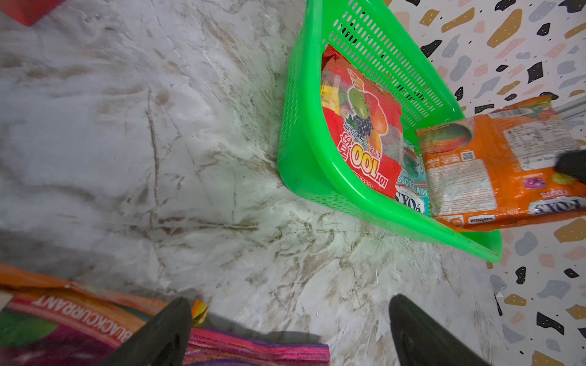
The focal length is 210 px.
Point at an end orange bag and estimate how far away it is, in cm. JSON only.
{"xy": [495, 184], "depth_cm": 23.1}
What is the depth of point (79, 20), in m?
0.147
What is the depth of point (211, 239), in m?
0.160
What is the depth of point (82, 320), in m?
0.098
